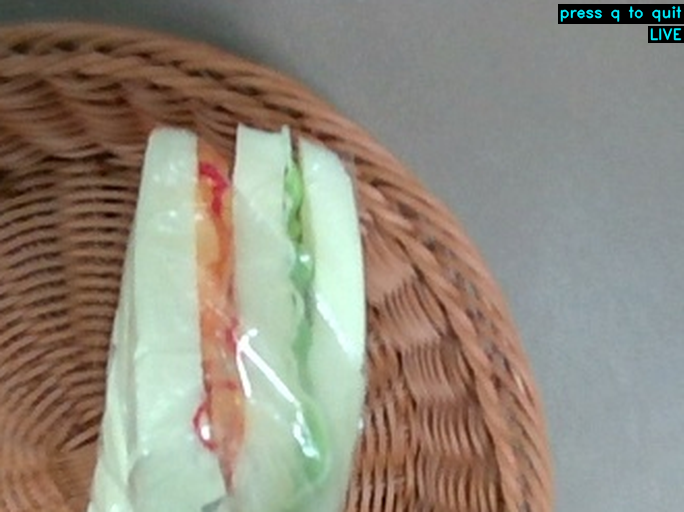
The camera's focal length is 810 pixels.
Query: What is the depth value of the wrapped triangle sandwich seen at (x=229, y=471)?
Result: Maybe 5.0 in.
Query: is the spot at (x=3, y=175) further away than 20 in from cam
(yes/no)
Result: no
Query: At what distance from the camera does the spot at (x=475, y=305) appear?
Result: Approximately 9.7 in.
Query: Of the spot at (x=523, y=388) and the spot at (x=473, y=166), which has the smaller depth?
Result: The spot at (x=523, y=388), it seems.
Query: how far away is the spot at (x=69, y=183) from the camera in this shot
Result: The depth is 11.0 in.
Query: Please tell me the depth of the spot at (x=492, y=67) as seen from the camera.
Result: I'd say 11.4 in.
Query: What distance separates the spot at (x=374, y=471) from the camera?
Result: Maybe 11.3 in.
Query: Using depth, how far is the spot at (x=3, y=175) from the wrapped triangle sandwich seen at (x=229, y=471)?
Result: Just about 7.4 in.
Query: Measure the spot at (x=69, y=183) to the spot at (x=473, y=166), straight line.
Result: Close to 5.6 in.
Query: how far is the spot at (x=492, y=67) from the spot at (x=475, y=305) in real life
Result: Around 3.6 in, point to point.
